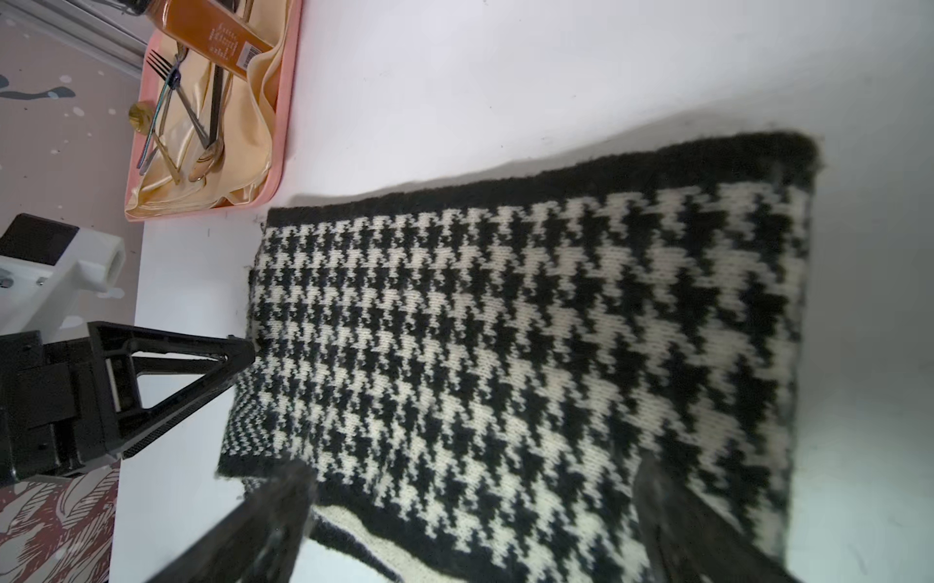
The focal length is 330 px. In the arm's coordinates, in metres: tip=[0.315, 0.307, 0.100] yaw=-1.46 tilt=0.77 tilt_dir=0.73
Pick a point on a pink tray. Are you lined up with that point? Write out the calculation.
Pink tray: at (282, 127)
Where the gripper would land if lowered straight down: (545, 419)
Error right in the image ~ -0.232 m
Error up in the image ~ 0.214 m
Image right, in the arm's axes = (cos(yaw), sin(yaw)) = (cos(-1.46), sin(-1.46)) = (0.111, -0.994)
Image up, in the arm's axes = (-sin(yaw), cos(yaw)) = (0.994, 0.111)
Move = error right * image right + error up * image up = -0.232 * (0.111, -0.994) + 0.214 * (0.994, 0.111) = (0.187, 0.254) m
Goal = tip + move = (0.315, 0.307) + (0.187, 0.254) = (0.502, 0.561) m
Distance to move = sqrt(0.187**2 + 0.254**2) = 0.315 m
Lined up (within 0.02 m)? 0.315 >= 0.02, so no
